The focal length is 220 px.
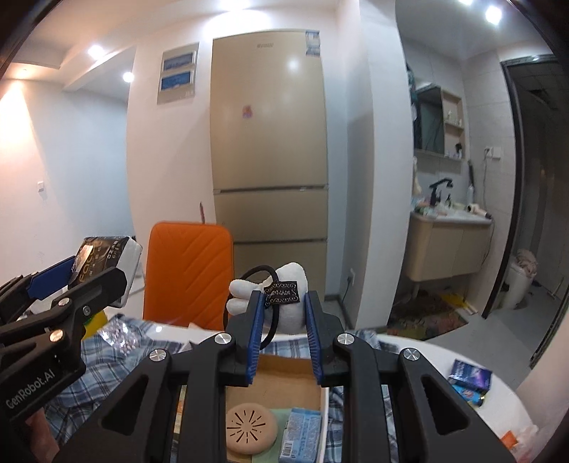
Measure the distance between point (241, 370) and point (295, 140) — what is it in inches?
36.28

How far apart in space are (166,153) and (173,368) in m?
1.625

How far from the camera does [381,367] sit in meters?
0.065

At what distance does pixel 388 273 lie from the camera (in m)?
1.145

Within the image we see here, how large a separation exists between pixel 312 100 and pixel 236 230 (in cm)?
67.7

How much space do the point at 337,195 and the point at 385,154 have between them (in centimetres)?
55.3

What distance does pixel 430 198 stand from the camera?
1.387m

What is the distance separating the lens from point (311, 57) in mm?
725

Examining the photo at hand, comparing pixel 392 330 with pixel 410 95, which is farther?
pixel 392 330

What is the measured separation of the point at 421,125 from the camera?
1.203 metres

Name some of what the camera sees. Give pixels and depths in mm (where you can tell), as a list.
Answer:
- black hair tie [274, 313]
- plush toy [289, 299]: 111 mm

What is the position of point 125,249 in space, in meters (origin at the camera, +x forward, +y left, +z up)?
(0.119, 0.107, -0.006)

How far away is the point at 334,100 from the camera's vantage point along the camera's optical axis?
1.241 m

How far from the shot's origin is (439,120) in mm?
1161

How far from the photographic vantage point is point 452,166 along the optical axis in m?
1.324

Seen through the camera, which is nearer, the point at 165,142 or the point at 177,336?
the point at 177,336

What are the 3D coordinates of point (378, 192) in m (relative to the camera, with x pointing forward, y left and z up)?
(1.000, -0.469, 0.239)
